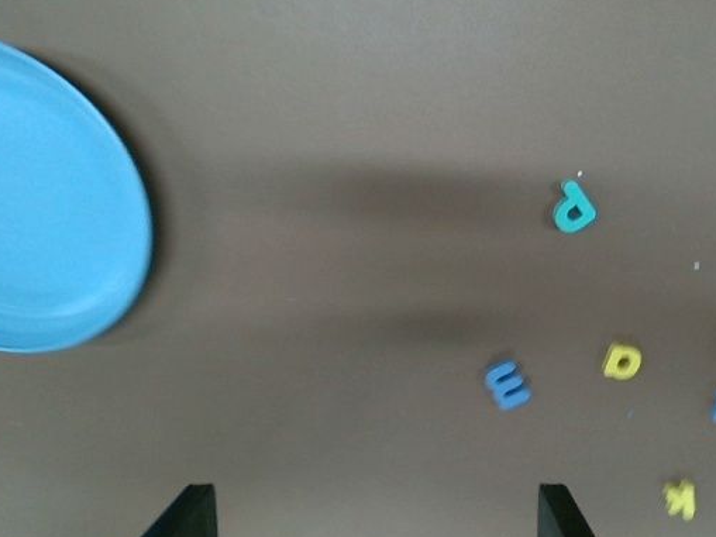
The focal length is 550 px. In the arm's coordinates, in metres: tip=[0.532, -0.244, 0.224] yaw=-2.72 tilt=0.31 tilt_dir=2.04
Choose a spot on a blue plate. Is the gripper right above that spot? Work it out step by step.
Blue plate: at (52, 205)
Spot straight below the gripper: (390, 250)
Error right in the image ~ -0.216 m
Error up in the image ~ 0.041 m
Image right, in the arm's axes = (cos(yaw), sin(yaw)) = (cos(-2.72), sin(-2.72)) = (-0.912, -0.409)
Image up, in the arm's axes = (-sin(yaw), cos(yaw)) = (0.409, -0.912)
Move = error right * image right + error up * image up = -0.216 * (-0.912, -0.409) + 0.041 * (0.409, -0.912) = (0.214, 0.051) m
New position = tip + move = (0.532, -0.244) + (0.214, 0.051) = (0.746, -0.193) m
Distance to move = sqrt(0.214**2 + 0.051**2) = 0.220 m
Lined up (within 0.02 m)? 0.220 >= 0.02, so no
